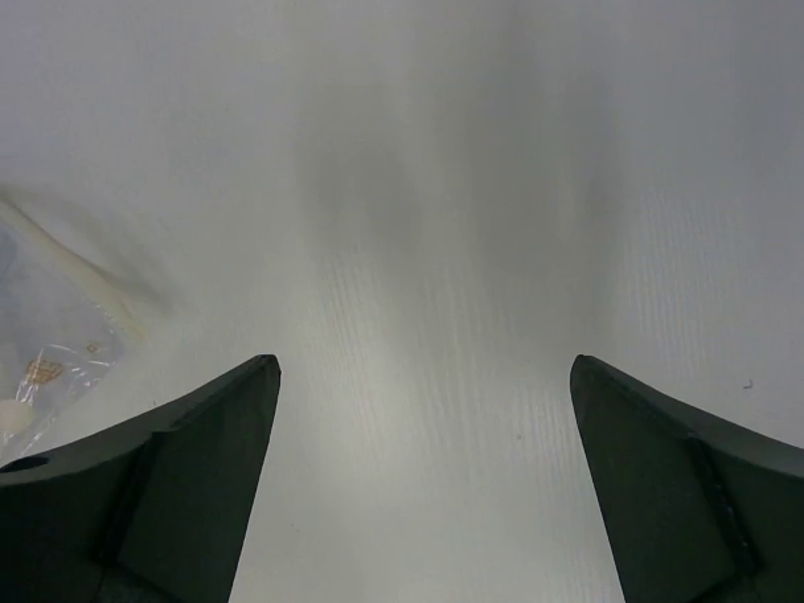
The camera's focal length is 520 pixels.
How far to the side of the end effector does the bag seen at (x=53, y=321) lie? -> left: 225 mm
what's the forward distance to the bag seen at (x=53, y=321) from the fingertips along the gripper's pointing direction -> 110 mm
